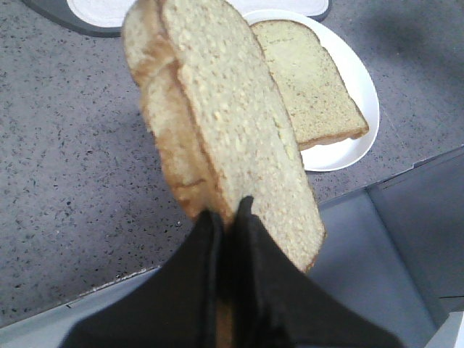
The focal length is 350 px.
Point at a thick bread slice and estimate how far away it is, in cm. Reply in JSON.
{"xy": [326, 116], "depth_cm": 34.3}
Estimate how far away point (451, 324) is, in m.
0.47
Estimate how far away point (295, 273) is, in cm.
8.3
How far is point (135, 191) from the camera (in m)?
0.27
